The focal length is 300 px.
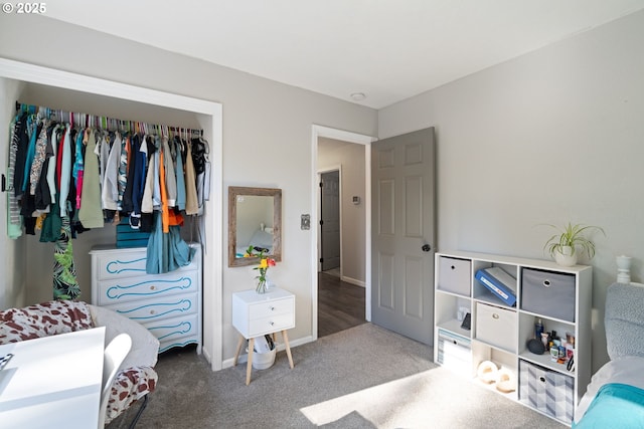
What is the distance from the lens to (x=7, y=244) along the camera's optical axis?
1893 millimetres

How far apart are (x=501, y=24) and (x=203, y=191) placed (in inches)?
99.0

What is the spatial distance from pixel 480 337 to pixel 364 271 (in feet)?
9.32

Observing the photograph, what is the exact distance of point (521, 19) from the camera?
1922 millimetres

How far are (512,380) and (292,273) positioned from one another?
6.38 ft

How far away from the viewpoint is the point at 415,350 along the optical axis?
2.82 m

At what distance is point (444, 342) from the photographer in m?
2.55

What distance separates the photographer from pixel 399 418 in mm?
1897

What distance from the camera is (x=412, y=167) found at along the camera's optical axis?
3.04 metres

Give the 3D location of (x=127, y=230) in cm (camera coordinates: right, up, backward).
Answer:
(-169, -14, -263)

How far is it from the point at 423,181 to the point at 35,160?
118 inches

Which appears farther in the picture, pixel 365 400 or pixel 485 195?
pixel 485 195

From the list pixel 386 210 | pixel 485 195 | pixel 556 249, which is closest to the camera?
pixel 556 249

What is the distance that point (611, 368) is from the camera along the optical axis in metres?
1.53

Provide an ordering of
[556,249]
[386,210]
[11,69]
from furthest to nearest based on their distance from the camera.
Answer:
1. [386,210]
2. [556,249]
3. [11,69]

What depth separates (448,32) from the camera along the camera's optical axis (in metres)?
2.05

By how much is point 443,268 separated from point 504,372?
0.86 m

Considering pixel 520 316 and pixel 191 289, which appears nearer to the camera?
pixel 520 316

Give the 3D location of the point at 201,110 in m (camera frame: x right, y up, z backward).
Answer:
(-0.97, 0.84, -2.44)

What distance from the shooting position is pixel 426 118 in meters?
3.06

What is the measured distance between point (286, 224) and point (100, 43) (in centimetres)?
191

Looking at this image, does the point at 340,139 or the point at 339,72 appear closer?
the point at 339,72

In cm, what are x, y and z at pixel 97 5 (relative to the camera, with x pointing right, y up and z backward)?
(-133, 123, -179)
